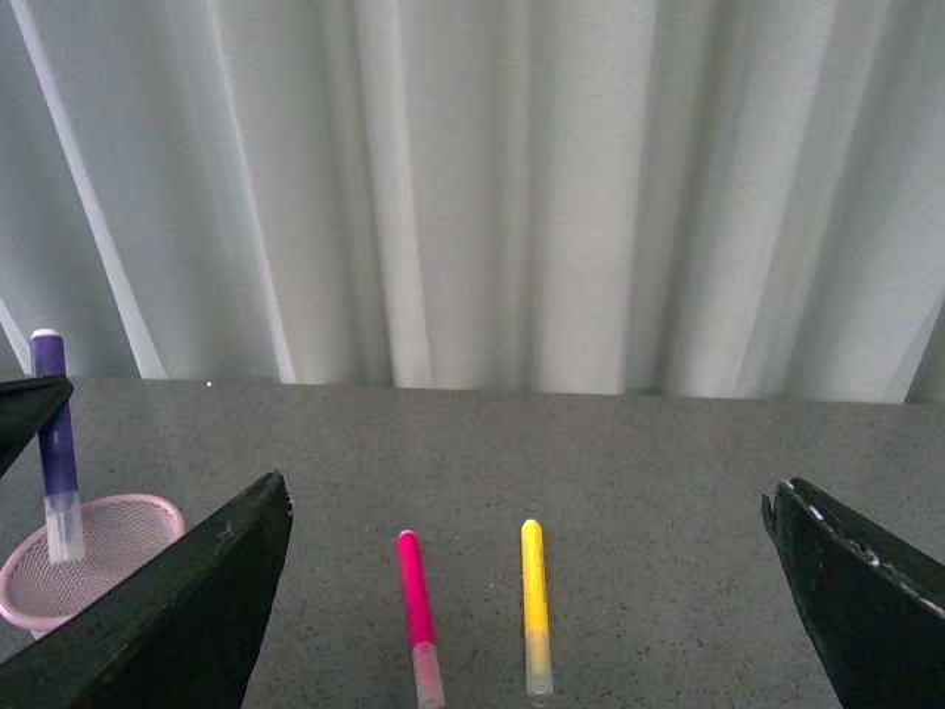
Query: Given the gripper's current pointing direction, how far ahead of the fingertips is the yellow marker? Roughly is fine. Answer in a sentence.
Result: Projected onto the approach axis, the distance from the fingertips to the yellow marker comes to 0.23 m.
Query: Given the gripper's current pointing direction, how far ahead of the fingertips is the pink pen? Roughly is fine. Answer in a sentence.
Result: Projected onto the approach axis, the distance from the fingertips to the pink pen comes to 0.13 m.
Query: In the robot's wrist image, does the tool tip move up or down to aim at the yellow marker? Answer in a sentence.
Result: In image space, the end effector points at the yellow marker after moving down.
